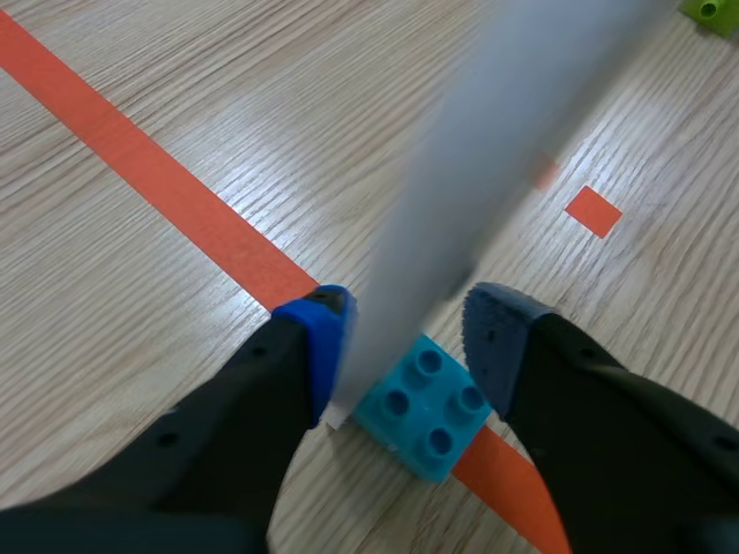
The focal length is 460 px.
Query: Do you know how wide the blue brick at (420, 404) is? Spell it out.
Result: Three centimetres
Query: Depth reading at the blue brick at (420, 404)? Spell it out.
Result: Thirteen centimetres
